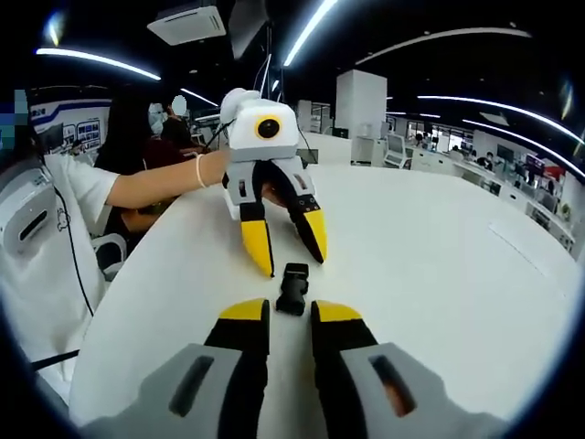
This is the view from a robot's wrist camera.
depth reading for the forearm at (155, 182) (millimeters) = 266
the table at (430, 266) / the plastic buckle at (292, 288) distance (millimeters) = 146
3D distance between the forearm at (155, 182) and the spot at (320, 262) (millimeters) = 293
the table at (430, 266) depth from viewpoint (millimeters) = 159
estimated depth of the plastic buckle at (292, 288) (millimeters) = 130
